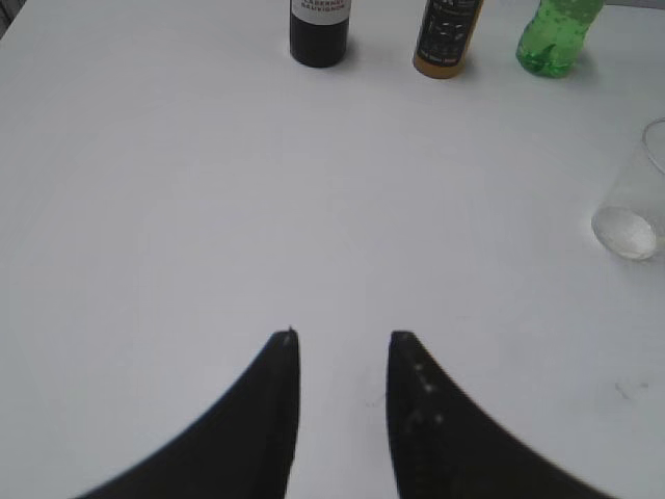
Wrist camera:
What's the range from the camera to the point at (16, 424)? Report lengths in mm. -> Roughly 319 millimetres from the viewpoint.
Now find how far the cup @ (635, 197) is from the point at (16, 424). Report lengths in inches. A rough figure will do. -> The distance is about 18 inches.
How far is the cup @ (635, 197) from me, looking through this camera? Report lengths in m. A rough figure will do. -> It's about 0.39 metres away.
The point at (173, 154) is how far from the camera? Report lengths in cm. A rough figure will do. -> I'd estimate 46 centimetres.
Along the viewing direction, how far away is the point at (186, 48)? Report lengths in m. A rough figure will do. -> It's about 0.56 metres away.
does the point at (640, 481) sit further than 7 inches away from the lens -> yes
